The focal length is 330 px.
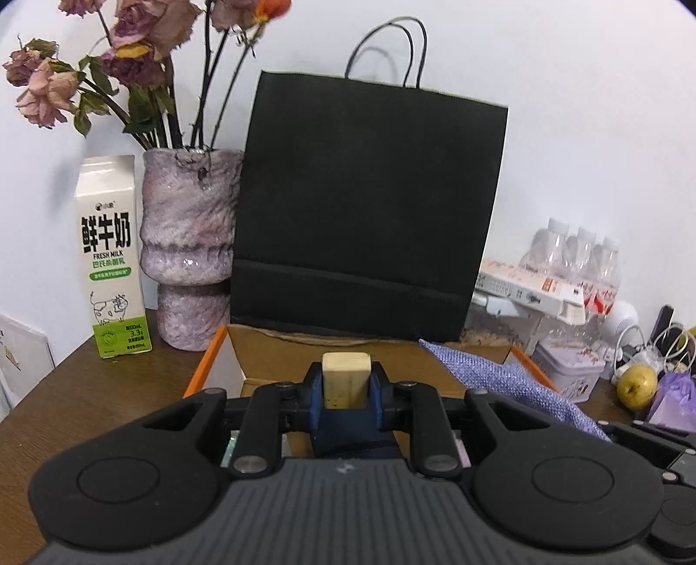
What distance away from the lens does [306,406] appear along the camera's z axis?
0.097m

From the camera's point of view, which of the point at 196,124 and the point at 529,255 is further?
the point at 529,255

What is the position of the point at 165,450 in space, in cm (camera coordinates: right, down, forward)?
(-4.0, 3.5, 5.7)

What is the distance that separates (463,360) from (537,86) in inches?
16.38

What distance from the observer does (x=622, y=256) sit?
0.416 meters

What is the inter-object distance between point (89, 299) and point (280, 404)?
1.088ft

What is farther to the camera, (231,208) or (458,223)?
(231,208)

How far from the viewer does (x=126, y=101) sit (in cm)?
26.8

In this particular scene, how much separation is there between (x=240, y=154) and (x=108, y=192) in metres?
0.149

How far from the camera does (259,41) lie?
33.0cm

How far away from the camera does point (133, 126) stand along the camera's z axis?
0.857 ft

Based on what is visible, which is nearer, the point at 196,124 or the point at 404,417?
the point at 404,417

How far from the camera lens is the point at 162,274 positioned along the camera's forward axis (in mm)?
309

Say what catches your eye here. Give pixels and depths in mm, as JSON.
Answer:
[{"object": "pale yellow block", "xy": [346, 379], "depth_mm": 135}, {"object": "milk carton", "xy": [114, 257], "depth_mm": 285}, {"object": "open cardboard box", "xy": [279, 348], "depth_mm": 319}, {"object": "black paper bag", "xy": [370, 209], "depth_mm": 304}]

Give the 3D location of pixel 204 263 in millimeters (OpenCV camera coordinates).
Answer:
(-152, -28, 322)

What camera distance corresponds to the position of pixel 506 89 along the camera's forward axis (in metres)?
0.344

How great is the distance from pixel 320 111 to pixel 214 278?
20.4 centimetres

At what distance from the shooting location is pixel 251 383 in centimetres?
32.9
